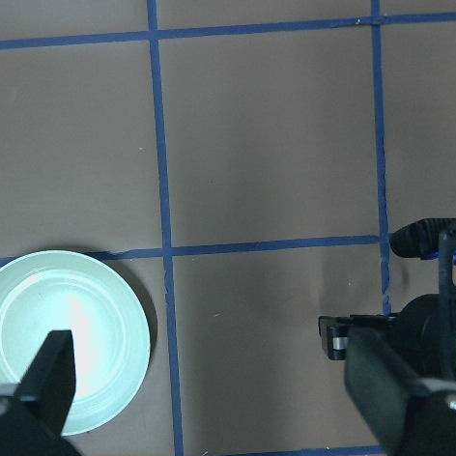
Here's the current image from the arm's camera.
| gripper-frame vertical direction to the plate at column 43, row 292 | down |
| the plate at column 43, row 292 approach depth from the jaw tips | 319 millimeters |
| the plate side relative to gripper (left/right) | left |
